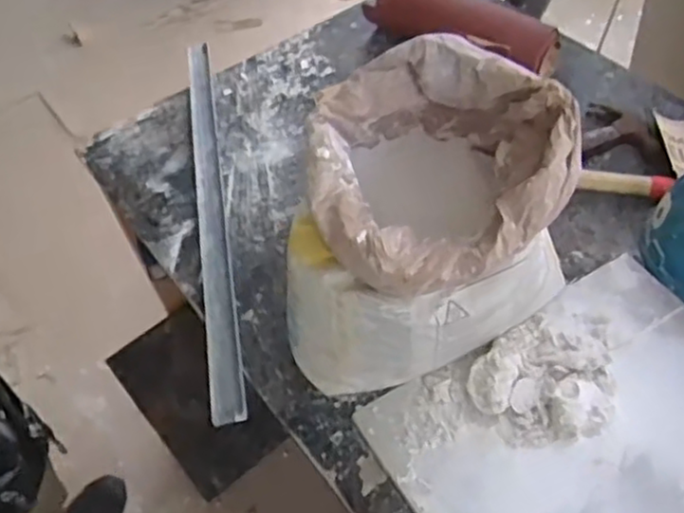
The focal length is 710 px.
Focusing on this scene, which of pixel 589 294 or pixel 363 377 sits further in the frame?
pixel 589 294

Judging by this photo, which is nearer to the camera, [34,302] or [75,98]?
[34,302]

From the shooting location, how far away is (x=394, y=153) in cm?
89.6

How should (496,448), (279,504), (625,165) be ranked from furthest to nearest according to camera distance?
(279,504) > (625,165) > (496,448)

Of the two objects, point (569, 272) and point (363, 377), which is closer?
point (363, 377)

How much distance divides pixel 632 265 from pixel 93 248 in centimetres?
159.5

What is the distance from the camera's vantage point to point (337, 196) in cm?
69.9

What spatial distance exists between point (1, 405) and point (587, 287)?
0.69m

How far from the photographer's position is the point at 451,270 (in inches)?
25.25

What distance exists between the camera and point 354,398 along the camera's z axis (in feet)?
2.70

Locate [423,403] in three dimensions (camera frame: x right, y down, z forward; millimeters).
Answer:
(92, 164, 791)

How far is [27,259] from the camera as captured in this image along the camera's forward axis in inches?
82.93

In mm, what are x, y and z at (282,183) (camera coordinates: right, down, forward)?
(-88, -109, 1068)

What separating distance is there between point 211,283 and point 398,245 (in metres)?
0.37

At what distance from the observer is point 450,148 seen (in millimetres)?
869

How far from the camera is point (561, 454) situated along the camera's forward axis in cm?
73.4

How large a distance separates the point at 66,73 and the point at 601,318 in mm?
2365

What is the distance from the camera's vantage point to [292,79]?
3.981ft

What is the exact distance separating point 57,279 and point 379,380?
4.965 ft

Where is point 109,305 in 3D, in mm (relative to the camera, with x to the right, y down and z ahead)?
(-626, 133, 1956)

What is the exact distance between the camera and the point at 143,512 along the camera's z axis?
1.56 metres

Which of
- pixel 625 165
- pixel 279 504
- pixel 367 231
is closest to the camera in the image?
pixel 367 231

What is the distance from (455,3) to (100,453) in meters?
1.27
